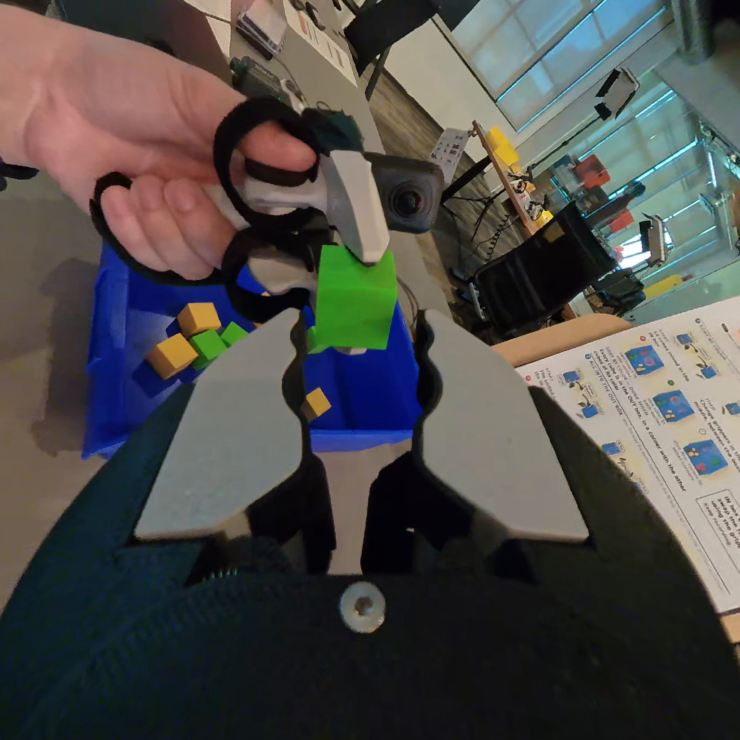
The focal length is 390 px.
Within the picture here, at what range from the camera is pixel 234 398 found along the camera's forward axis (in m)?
0.089

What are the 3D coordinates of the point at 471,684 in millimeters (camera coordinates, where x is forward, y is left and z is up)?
(47, -11, -35)

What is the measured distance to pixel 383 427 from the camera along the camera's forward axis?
0.452 meters

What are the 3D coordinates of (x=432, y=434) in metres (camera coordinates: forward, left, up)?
(0.081, -0.013, -0.013)

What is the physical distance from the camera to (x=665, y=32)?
468.9 cm

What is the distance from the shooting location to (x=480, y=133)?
3.036 m

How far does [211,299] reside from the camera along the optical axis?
0.402m

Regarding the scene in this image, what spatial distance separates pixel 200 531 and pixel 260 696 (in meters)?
0.026

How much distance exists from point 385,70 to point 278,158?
19.057ft

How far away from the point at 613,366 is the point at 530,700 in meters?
0.505

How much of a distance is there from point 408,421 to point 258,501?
1.216ft

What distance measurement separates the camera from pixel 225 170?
14.3 centimetres

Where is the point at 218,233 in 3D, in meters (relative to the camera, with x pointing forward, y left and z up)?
(0.171, 0.070, 0.063)

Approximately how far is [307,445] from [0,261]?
345 mm

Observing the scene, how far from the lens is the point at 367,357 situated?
1.579 ft

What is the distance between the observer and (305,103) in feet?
2.799

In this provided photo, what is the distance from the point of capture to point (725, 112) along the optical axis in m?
4.222
